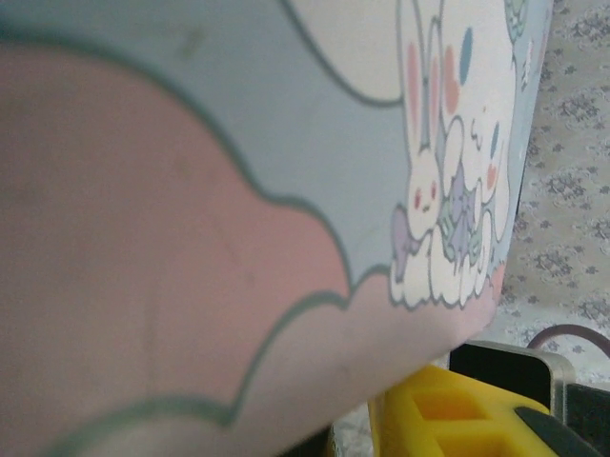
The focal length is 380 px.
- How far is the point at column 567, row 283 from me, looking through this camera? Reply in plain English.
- The point at column 567, row 283 appears at a camera distance of 53.9 centimetres.
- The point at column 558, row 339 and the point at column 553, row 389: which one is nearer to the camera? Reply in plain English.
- For the point at column 558, row 339 versus the point at column 553, row 389, closer to the camera is the point at column 553, row 389.
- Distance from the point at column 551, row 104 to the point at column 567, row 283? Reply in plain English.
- Taking depth into account, the point at column 567, row 283 and the point at column 551, row 104 are 26.9 centimetres apart.
